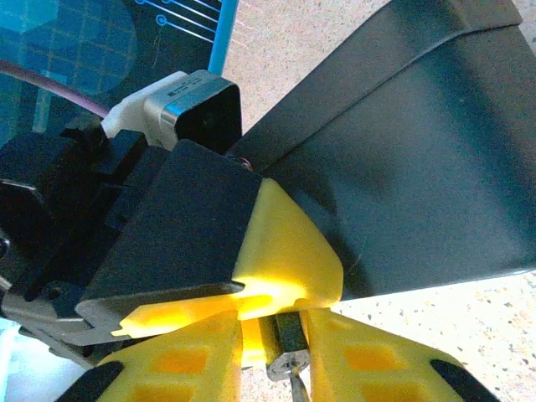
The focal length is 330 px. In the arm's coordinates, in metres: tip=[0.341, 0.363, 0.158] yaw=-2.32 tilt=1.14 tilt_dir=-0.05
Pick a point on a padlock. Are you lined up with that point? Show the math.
Padlock: at (287, 347)
Where the gripper would land if lowered vertically: (497, 315)
Gap right in the picture ≈ 0.006 m (as if seen from straight overhead; perspective puts the point's pixel left of the landing spot)
Gap up in the picture ≈ -0.005 m
Picture right, in the arm's axes = (cos(yaw), sin(yaw)) = (cos(-2.32), sin(-2.32)) = (-0.681, -0.732)
Picture up, in the arm's axes = (-sin(yaw), cos(yaw)) = (0.732, -0.681)
Move = gap right × picture right + gap up × picture up = 0.006 × (-0.681, -0.732) + (-0.005) × (0.732, -0.681) = (-0.008, -0.001) m
Target = tip + move = (0.341, 0.363) + (-0.008, -0.001) = (0.333, 0.362) m
Distance to move = √((-0.008)² + (-0.001)²) = 0.008 m
Lined up (within 0.02 m)? 0.008 < 0.02, so yes
